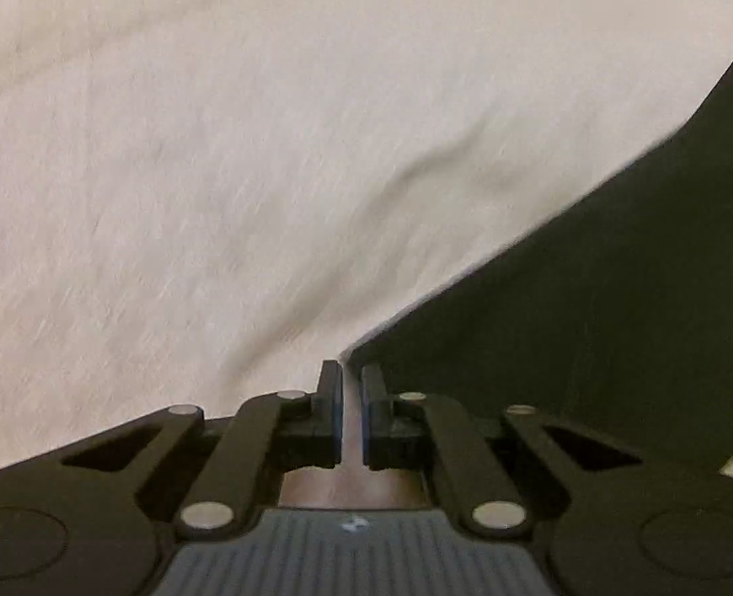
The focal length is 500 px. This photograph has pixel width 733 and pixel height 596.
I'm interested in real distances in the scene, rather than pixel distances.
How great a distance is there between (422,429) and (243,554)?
53 millimetres

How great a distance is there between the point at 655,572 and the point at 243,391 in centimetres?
16.2

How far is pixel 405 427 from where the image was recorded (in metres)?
0.10

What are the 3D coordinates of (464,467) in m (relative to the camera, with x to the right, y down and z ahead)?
(0.016, 0.028, 0.078)

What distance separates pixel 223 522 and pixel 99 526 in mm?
18

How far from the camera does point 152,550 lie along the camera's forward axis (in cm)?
5.4

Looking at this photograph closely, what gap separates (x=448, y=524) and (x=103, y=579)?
0.153ft

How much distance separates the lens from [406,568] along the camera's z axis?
0.183 feet

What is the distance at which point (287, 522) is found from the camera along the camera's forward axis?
0.06 meters

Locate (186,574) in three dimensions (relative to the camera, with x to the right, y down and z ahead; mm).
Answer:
(-22, 34, 52)

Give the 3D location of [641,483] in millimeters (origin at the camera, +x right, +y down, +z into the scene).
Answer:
(44, 30, 67)

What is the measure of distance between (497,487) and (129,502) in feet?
0.18

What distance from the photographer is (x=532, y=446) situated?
0.08 m

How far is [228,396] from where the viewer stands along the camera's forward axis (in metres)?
0.18

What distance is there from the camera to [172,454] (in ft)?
0.27

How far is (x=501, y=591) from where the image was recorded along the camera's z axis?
51 millimetres

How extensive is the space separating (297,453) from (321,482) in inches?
2.86

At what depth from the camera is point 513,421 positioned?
0.310ft
